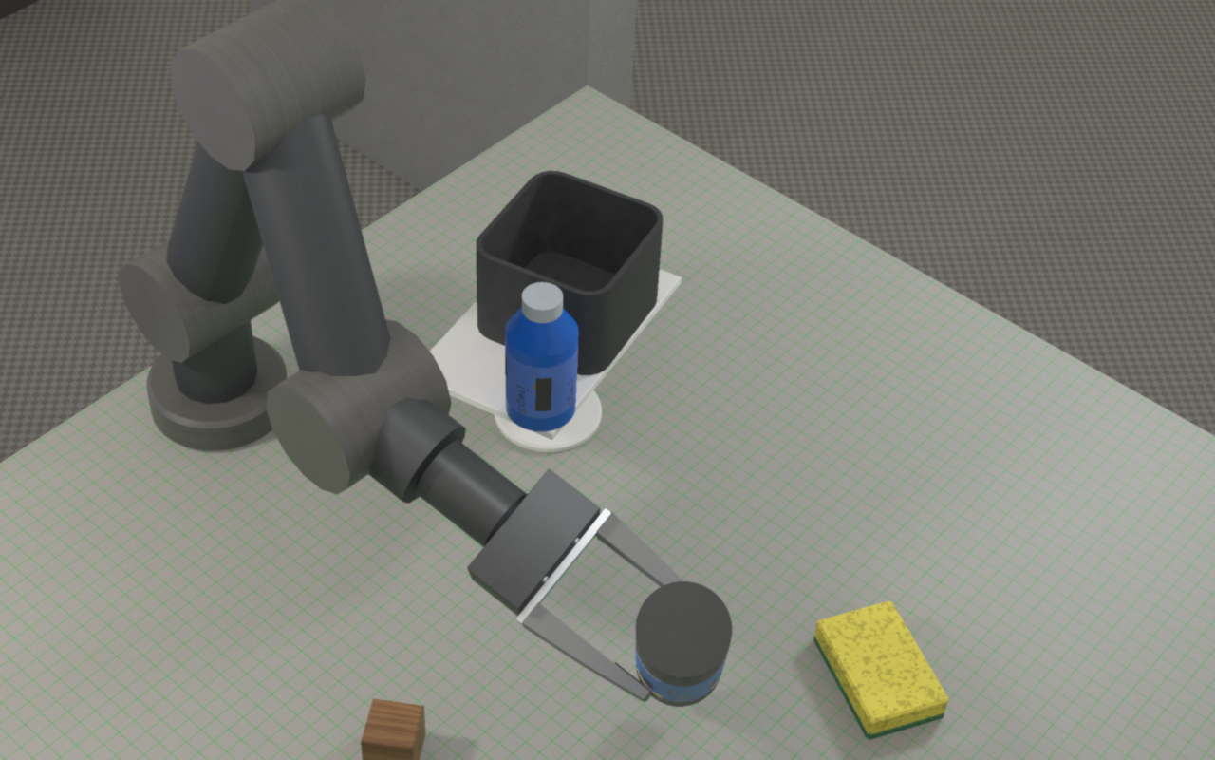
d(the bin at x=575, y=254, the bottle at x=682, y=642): 0.50 metres.
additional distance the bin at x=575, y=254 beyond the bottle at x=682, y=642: 0.42 metres.
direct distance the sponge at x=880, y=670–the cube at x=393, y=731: 0.36 metres.
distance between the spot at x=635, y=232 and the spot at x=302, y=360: 0.34 metres.
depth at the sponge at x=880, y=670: 1.41 metres.
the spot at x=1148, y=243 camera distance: 2.96 metres.
